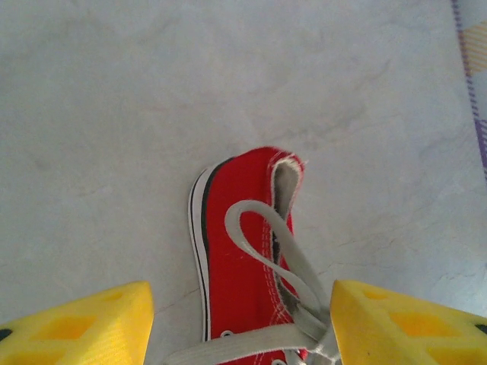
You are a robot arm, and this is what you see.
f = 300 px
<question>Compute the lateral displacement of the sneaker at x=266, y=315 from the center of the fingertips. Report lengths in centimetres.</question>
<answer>right: 1.4cm</answer>
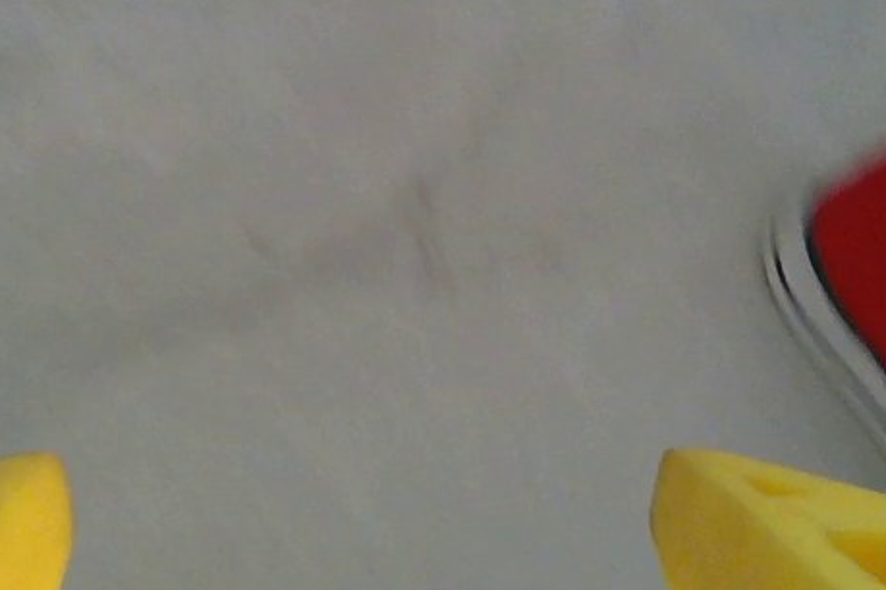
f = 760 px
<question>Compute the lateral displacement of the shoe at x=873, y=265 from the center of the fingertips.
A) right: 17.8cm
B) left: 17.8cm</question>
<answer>A)</answer>
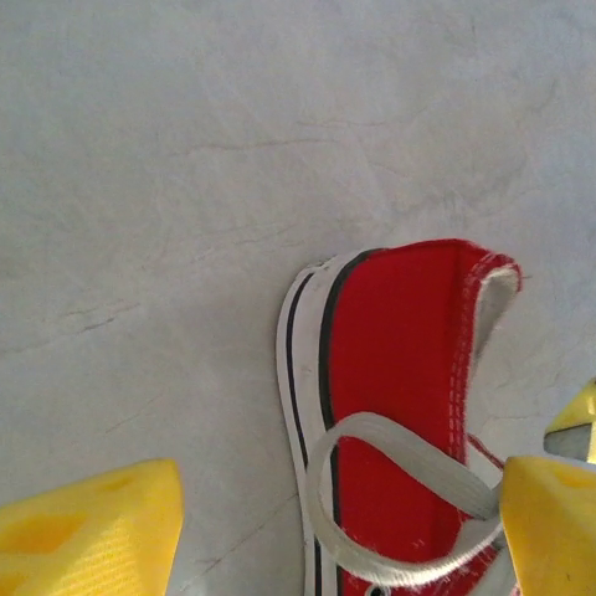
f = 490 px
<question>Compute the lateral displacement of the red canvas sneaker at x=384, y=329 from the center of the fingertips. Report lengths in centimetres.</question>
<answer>right: 1.3cm</answer>
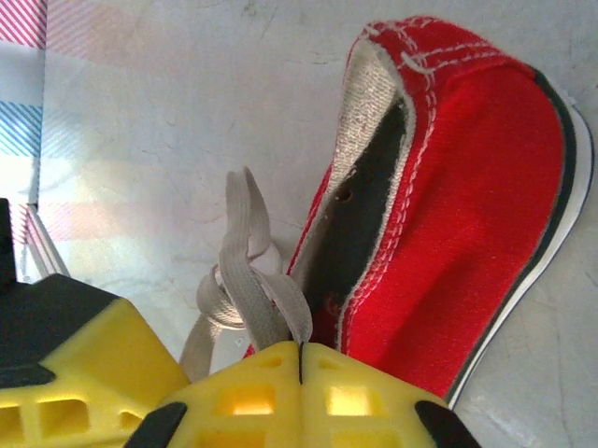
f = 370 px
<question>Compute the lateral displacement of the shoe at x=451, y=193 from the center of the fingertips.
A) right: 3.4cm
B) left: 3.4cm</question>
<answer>A)</answer>
